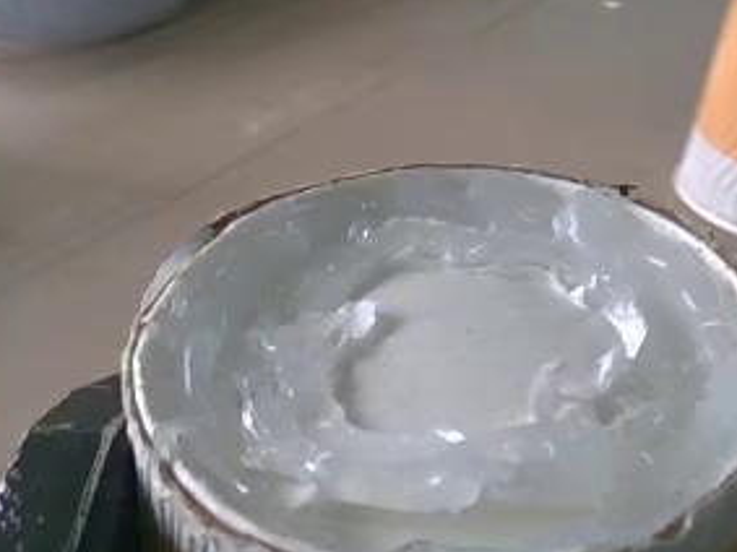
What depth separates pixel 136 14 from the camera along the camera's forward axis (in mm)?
393

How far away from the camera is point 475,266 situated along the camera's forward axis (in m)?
0.092

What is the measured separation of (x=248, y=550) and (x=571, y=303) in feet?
0.121

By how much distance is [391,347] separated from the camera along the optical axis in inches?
3.29

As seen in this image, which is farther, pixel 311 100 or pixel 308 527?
pixel 311 100

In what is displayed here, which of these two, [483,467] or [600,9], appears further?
[600,9]

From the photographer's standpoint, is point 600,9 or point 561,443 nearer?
point 561,443

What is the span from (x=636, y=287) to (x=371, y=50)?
0.315 meters

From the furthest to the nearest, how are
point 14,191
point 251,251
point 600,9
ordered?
point 600,9 → point 14,191 → point 251,251

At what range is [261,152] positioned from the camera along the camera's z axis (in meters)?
0.313

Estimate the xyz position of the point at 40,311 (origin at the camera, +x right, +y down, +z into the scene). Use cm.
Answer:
(-7.6, 0.8, 23.5)

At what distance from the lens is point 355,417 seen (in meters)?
0.076

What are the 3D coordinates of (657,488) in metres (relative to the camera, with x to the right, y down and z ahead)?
(0.019, 0.014, 0.067)

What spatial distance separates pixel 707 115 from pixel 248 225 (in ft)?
0.651

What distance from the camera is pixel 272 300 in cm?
8.8

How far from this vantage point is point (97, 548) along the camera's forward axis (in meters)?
0.070

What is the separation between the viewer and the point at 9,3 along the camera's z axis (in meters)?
0.359

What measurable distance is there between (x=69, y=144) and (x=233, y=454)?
0.269m

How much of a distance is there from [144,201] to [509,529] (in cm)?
23.4

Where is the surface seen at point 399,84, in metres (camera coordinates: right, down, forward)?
(0.011, -0.066, 0.358)

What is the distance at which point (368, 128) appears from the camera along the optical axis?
1.073 ft

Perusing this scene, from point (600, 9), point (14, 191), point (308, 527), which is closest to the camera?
point (308, 527)
